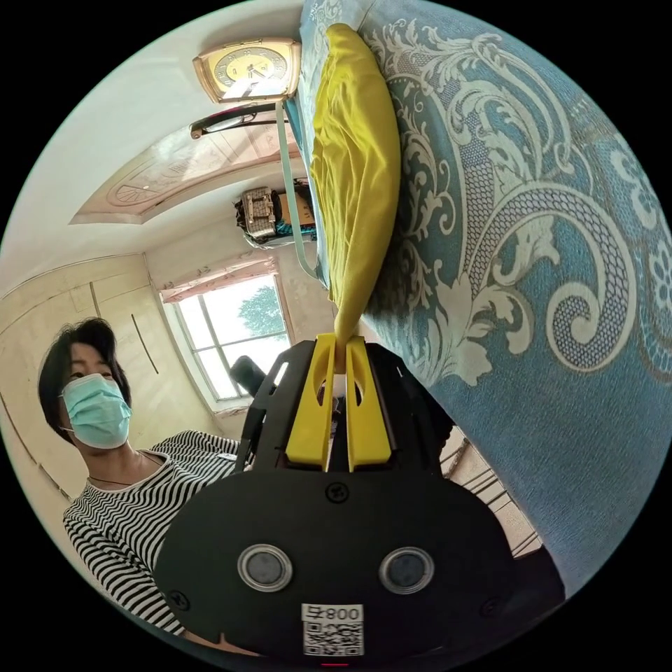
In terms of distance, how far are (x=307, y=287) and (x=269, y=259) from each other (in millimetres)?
848

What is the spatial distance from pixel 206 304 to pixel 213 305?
0.476ft

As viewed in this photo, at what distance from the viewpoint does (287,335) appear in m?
3.976

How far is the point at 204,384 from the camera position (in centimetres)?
414.5

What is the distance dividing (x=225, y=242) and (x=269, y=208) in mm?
1347

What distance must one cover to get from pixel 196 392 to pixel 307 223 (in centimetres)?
442.3

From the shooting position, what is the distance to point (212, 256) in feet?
9.291

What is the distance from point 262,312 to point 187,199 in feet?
8.122

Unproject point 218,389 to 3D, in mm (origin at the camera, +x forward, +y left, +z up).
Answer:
(4380, 3113, -1251)

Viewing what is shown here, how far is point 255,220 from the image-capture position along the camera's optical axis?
79.98 inches

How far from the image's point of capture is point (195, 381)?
3828 mm

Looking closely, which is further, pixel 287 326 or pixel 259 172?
pixel 287 326

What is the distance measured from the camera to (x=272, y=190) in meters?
2.017

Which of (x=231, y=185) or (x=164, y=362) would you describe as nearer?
(x=231, y=185)

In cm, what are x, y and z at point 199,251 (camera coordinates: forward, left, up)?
(272.7, 247.8, 157.8)

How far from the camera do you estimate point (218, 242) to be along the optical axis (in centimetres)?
274.9

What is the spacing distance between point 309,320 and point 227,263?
6.121 ft

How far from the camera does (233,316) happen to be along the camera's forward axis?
3.635 meters

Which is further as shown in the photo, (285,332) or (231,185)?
(285,332)

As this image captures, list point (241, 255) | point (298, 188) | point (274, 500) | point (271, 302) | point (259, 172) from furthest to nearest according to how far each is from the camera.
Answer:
point (271, 302)
point (241, 255)
point (298, 188)
point (259, 172)
point (274, 500)

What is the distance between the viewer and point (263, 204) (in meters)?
1.959

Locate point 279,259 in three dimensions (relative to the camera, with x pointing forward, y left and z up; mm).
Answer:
(3144, 1033, 1417)

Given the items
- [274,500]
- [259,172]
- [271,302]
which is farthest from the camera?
[271,302]
